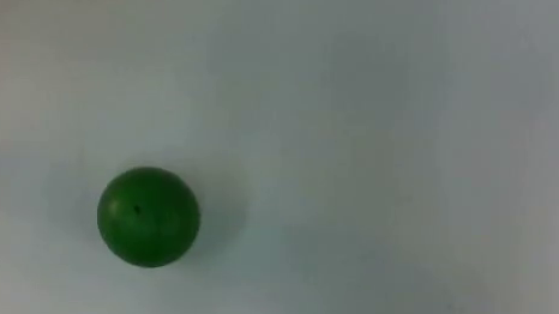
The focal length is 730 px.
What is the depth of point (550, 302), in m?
0.335
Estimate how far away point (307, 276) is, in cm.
34.0
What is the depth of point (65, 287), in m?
0.342
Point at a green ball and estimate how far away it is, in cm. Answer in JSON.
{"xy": [148, 217], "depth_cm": 30.7}
